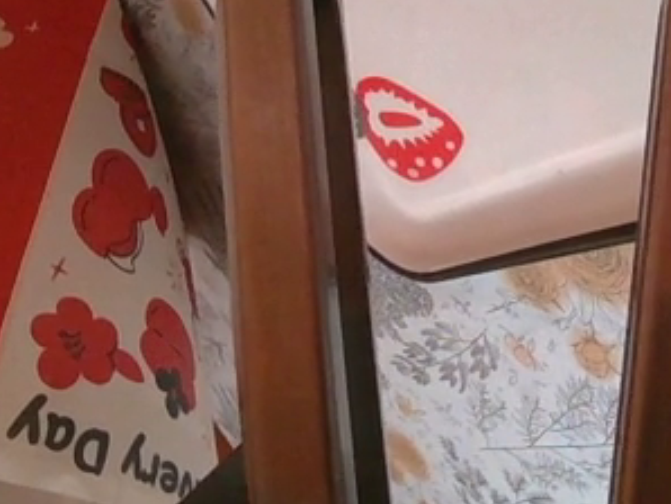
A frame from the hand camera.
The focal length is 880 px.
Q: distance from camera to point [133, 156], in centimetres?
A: Approx. 45.4 centimetres
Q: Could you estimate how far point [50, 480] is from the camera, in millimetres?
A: Approx. 357 millimetres
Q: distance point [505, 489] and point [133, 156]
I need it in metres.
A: Approx. 0.254 metres
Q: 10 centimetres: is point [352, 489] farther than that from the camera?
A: No
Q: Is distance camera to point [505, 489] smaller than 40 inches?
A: Yes
